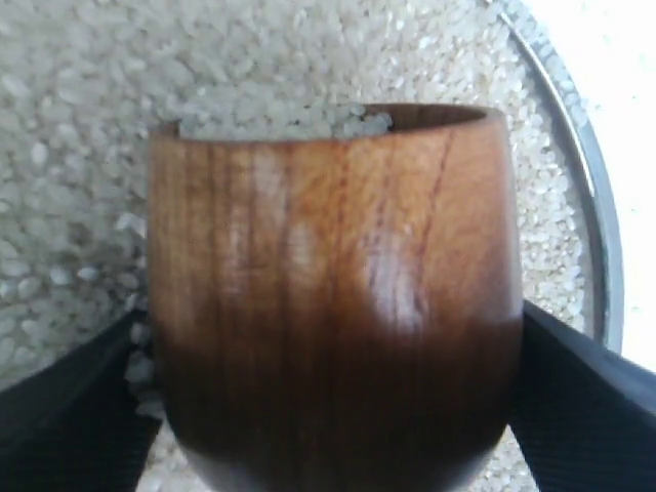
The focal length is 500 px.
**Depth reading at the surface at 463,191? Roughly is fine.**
Roughly 7cm.

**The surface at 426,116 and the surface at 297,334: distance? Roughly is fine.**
My estimate is 6cm.

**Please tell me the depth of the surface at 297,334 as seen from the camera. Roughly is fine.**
The depth is 7cm.

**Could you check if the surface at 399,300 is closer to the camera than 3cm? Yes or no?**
no

